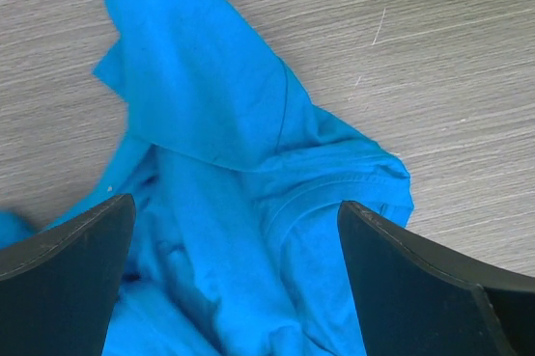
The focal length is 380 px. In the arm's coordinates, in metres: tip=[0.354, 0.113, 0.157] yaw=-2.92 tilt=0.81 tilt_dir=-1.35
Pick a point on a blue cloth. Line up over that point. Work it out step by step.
Blue cloth: pixel (238, 173)
Where the gripper would land: (237, 177)
Gap right in the picture ≈ 0.000 m
Gap up in the picture ≈ 0.003 m
Picture right, in the arm's axes = (cos(yaw), sin(yaw)) = (cos(-2.92), sin(-2.92)) = (-0.976, -0.220)
Picture up, in the arm's axes = (-sin(yaw), cos(yaw)) = (0.220, -0.976)
Move = gap right × picture right + gap up × picture up = 0.000 × (-0.976, -0.220) + 0.003 × (0.220, -0.976) = (0.001, -0.003) m
Goal = tip + move = (0.354, 0.113) + (0.001, -0.003) = (0.355, 0.110) m
Distance to move = √(0.001² + (-0.003)²) = 0.003 m
Lined up before the move (within 0.02 m)? 0.003 < 0.02, so yes
